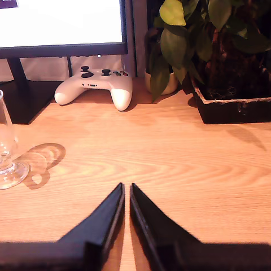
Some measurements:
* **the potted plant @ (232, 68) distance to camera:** 41.0 cm
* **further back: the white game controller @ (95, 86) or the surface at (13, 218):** The white game controller @ (95, 86)
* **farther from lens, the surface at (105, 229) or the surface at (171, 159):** The surface at (171, 159)
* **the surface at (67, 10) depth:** 37.1 cm
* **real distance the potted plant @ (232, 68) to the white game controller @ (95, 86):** 23.9 cm
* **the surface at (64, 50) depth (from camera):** 40.7 cm
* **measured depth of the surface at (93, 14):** 36.9 cm
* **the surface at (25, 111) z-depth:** 47.7 cm
